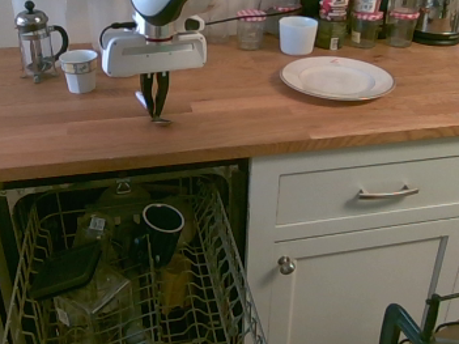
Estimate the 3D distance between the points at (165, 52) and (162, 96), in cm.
9.2
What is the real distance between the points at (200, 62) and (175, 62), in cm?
5.2
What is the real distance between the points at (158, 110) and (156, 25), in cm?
25.4
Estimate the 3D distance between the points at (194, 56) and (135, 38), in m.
0.126
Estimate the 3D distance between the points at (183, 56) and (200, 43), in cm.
4.1
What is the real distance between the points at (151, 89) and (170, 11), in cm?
25.3
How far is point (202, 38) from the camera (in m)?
0.998
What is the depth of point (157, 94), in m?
1.030
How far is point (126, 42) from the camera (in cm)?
94.7
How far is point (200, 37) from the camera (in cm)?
99.5
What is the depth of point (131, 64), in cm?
96.8
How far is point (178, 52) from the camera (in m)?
0.998
